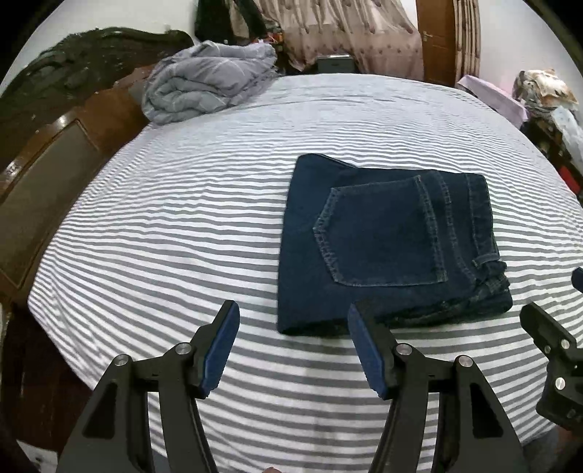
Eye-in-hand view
**Point to a striped bed, then give the depth in cm.**
(182, 226), 35.2 centimeters

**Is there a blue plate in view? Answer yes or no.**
No.

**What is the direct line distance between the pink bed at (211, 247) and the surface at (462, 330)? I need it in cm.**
No pink bed visible.

**Does the surface at (219, 178) appear closer to the camera than the surface at (300, 401) in this picture? Answer yes or no.**
No.

**Would the surface at (151, 374) be more than 3.3 centimeters from the camera in this shot? Answer yes or no.**
Yes.

